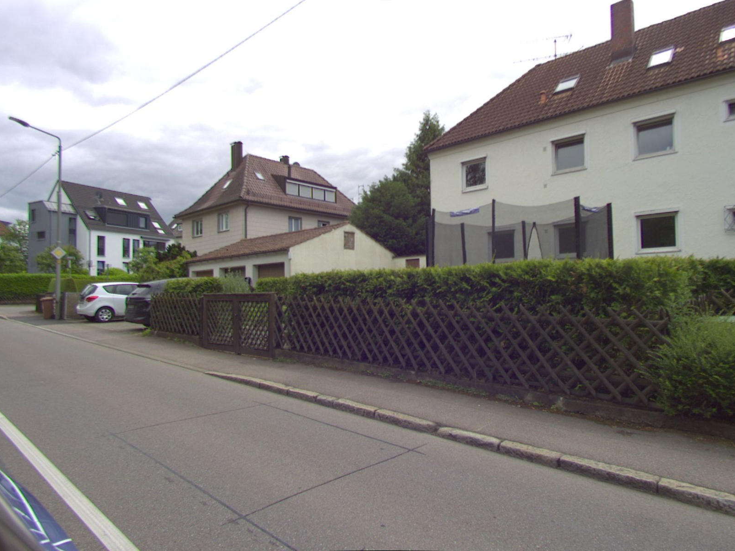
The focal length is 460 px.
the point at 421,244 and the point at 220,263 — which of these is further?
the point at 421,244

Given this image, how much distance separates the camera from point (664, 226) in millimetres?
16633

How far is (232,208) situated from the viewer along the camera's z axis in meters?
30.2

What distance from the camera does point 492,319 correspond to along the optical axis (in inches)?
248

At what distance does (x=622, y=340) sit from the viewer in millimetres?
5153

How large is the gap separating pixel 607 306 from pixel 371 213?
61.0ft

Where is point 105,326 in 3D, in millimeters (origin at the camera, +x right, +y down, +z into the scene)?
(-9539, 1793, 17207)

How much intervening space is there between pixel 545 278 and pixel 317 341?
4.35 m

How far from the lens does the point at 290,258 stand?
17.8m

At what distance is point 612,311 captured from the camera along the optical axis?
526 centimetres

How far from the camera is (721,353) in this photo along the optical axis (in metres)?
4.27

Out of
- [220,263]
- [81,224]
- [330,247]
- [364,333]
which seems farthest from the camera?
[81,224]

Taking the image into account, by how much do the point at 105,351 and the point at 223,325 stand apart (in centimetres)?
293

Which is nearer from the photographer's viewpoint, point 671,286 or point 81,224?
point 671,286

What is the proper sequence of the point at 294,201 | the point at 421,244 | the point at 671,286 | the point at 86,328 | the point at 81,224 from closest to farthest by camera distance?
1. the point at 671,286
2. the point at 86,328
3. the point at 421,244
4. the point at 294,201
5. the point at 81,224

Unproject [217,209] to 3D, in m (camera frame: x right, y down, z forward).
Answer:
(-10.06, -4.36, 31.50)

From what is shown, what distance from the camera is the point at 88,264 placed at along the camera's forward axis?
53878mm

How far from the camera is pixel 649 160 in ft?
44.1

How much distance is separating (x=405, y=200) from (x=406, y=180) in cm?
287

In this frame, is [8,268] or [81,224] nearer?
[8,268]

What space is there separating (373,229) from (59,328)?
13.3 m

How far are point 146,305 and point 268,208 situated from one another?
16.8m

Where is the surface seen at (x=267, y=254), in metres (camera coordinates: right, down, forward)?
(-4.06, -0.82, 18.86)
